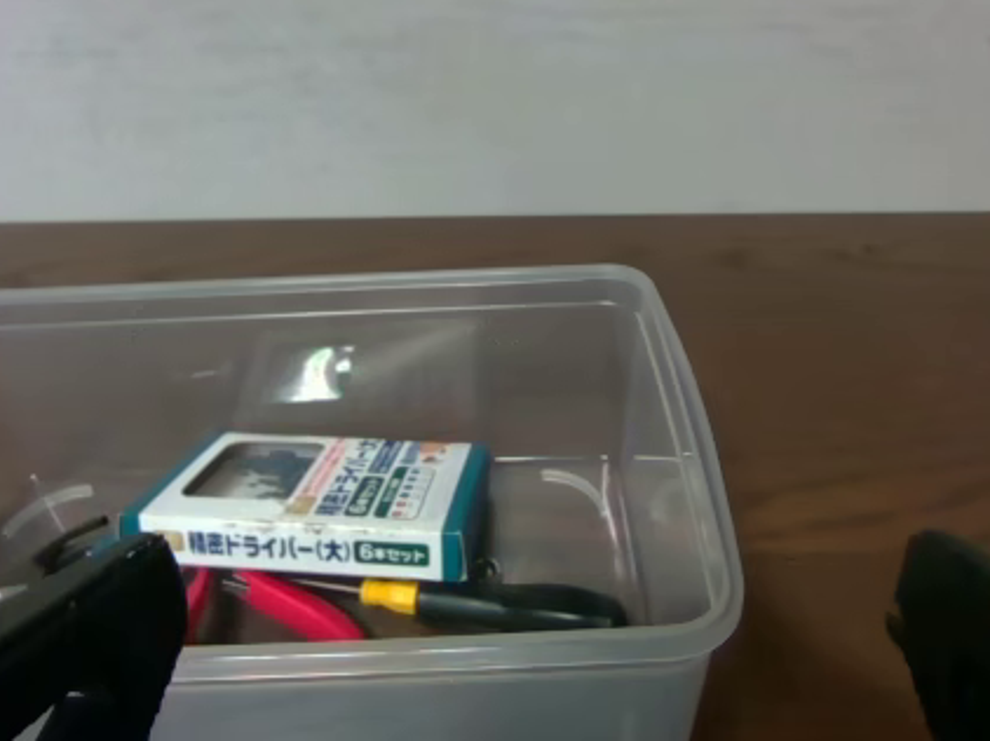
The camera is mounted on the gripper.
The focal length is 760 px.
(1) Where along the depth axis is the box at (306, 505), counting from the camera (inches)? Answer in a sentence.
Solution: The estimated depth of the box at (306, 505) from the camera is 11.6 inches.
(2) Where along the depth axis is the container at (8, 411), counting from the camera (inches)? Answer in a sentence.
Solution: The estimated depth of the container at (8, 411) from the camera is 13.6 inches.
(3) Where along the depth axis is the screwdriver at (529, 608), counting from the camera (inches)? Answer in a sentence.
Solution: The estimated depth of the screwdriver at (529, 608) from the camera is 10.8 inches.
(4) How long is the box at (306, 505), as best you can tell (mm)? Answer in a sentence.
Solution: From one end to the other, the box at (306, 505) is roughly 134 millimetres.
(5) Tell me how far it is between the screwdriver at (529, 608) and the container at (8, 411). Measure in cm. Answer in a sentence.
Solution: The actual distance between the screwdriver at (529, 608) and the container at (8, 411) is close to 25.5 centimetres.
